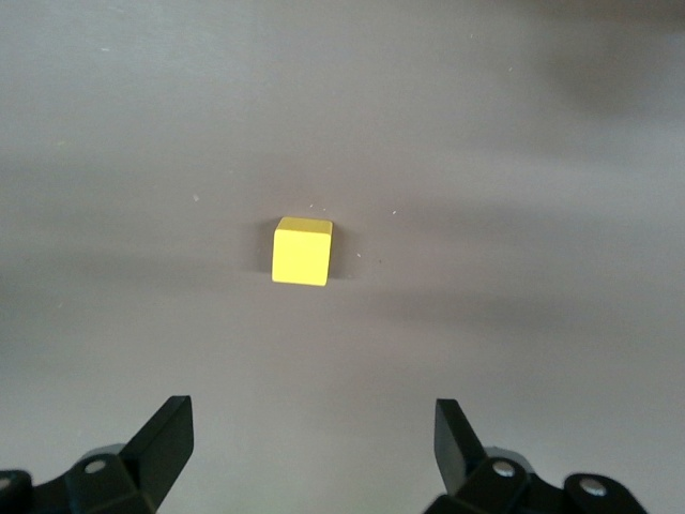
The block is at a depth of 366 mm.
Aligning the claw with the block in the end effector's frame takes 26 mm to the left and 42 mm up.
